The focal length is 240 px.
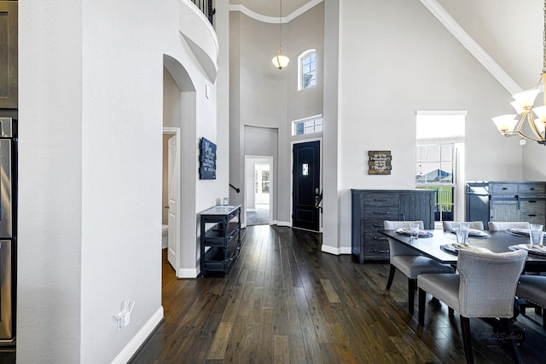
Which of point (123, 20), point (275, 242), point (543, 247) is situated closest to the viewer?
point (123, 20)

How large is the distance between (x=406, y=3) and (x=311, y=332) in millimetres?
5643

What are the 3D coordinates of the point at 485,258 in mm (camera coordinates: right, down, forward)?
(1500, 541, 1705)

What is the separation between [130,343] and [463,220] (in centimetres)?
556

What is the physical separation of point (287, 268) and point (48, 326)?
2.89 m

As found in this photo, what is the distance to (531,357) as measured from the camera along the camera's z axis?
1897 mm

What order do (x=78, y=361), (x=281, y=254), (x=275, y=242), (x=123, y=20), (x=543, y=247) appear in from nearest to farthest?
1. (x=78, y=361)
2. (x=123, y=20)
3. (x=543, y=247)
4. (x=281, y=254)
5. (x=275, y=242)

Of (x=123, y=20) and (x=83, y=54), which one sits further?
(x=123, y=20)

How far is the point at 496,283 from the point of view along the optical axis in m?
1.77

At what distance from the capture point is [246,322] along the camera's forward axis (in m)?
2.33

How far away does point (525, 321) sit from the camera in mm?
2402

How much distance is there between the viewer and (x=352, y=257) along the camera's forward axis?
4.32 m

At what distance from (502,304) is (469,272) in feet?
1.18

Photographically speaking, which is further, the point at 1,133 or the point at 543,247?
the point at 543,247

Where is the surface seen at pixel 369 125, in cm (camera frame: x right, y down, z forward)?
(183, -106, 457)

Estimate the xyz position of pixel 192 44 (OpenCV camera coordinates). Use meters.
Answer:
(-1.02, -1.73, 3.05)

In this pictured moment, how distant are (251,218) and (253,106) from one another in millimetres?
3711

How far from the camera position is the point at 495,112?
4.58 meters

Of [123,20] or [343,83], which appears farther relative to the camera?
[343,83]

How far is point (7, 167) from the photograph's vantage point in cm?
138

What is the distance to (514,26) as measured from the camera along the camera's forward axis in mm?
3750

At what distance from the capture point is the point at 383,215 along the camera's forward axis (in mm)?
4113

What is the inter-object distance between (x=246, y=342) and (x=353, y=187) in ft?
10.9
